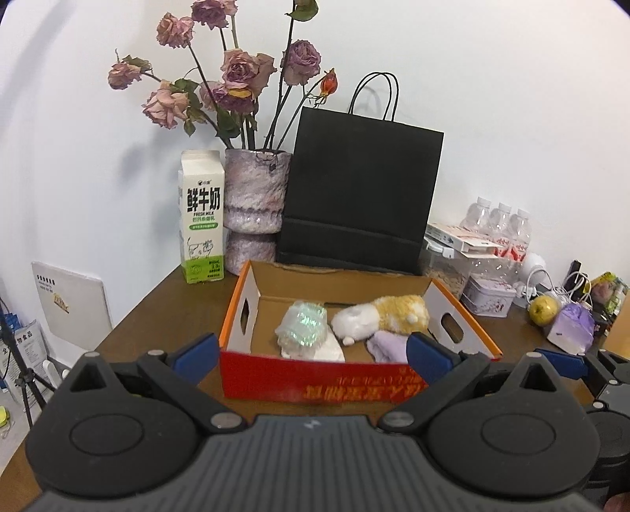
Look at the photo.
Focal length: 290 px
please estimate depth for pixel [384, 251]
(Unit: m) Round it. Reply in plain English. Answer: The distance between the lens and pixel [384, 251] is 0.52 meters.
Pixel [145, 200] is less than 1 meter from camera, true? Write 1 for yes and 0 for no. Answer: 1
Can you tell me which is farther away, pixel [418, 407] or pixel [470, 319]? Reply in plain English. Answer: Seen from the camera, of pixel [418, 407] and pixel [470, 319] the further one is pixel [470, 319].
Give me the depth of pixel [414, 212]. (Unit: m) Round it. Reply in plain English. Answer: Pixel [414, 212] has a depth from the camera of 0.49 meters.
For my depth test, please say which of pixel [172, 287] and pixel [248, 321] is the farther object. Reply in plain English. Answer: Comparing how far pixel [172, 287] and pixel [248, 321] are from the camera, the farther is pixel [172, 287].
